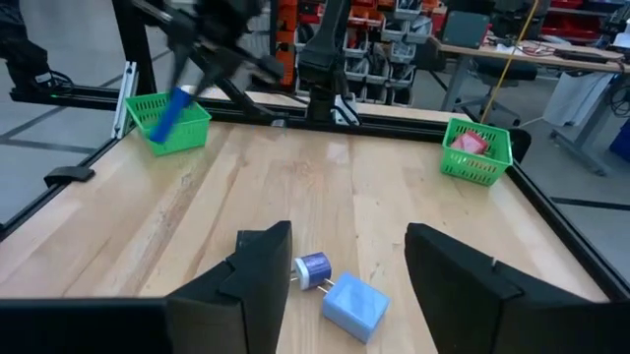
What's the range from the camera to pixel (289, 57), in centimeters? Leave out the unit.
257.1
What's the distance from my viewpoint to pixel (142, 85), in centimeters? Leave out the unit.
63.0
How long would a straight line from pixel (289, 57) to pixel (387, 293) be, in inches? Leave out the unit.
98.3
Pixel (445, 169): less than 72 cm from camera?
yep
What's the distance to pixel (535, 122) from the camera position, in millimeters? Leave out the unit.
3110
